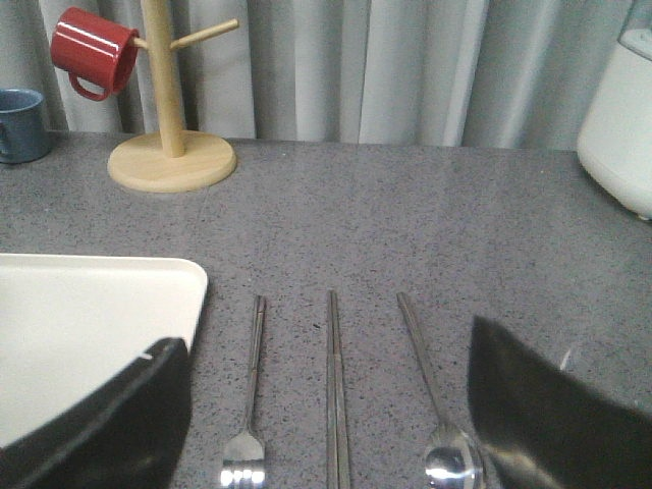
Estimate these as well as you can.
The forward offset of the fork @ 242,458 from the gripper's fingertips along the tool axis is 13.3 centimeters.
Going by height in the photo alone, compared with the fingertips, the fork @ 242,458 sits lower.
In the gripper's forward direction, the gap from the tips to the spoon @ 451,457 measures 14.9 centimeters.
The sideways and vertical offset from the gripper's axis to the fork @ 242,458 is 5.1 centimeters left and 15.8 centimeters down.
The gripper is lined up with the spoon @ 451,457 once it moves 7.6 centimeters right and 17.1 centimeters down.
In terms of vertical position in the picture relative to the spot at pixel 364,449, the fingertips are further up.
